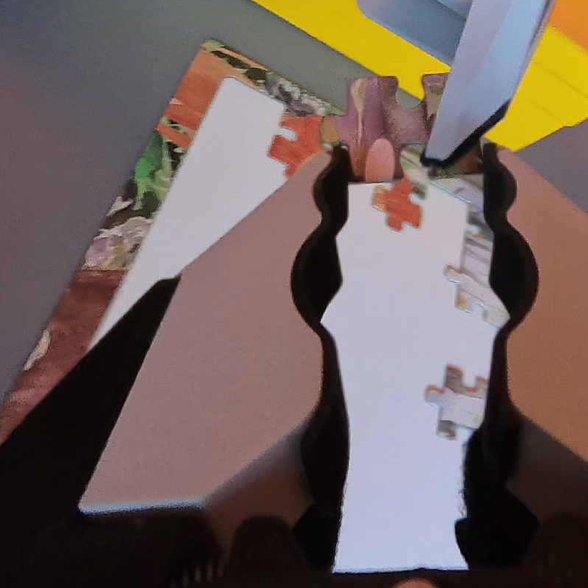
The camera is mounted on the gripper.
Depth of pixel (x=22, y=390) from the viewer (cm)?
23.8 centimetres
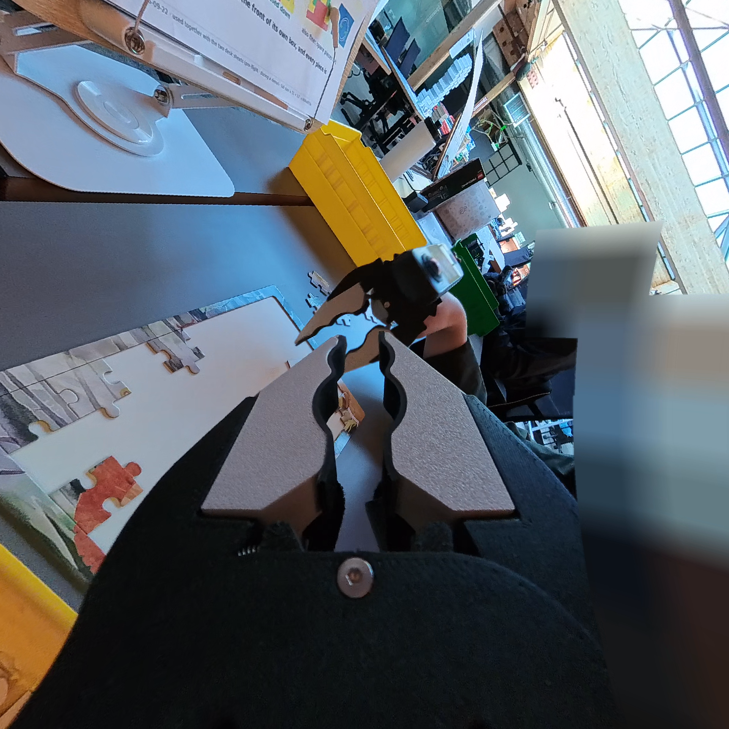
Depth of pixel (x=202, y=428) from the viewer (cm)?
25.6 centimetres
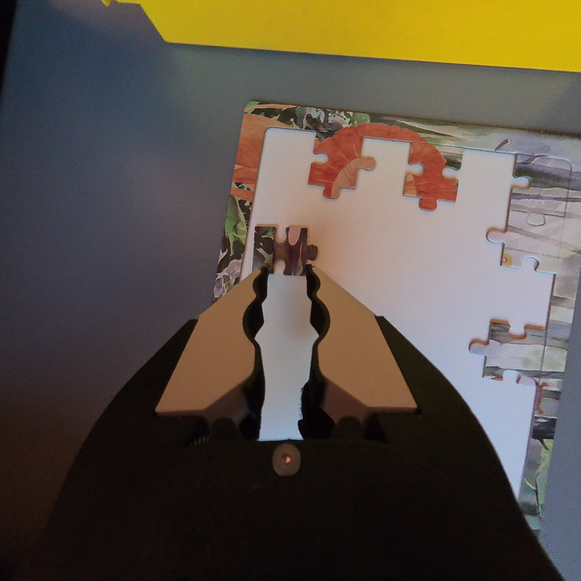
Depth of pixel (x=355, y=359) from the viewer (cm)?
7.7 centimetres
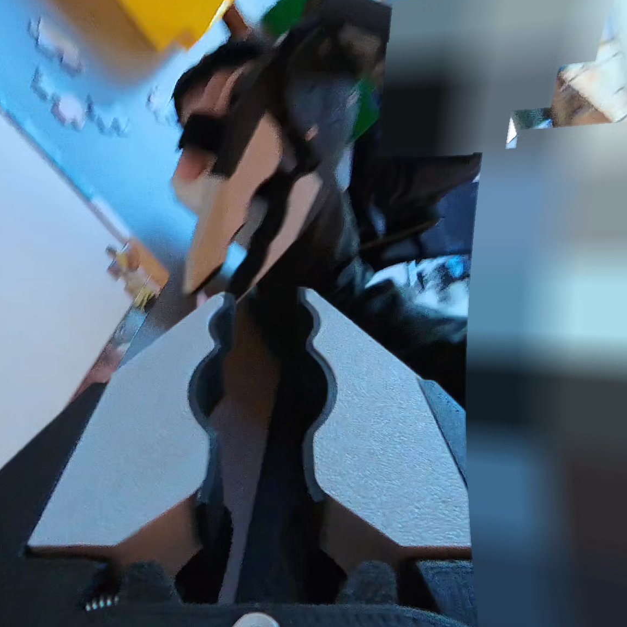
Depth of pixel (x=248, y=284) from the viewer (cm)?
26.8 centimetres
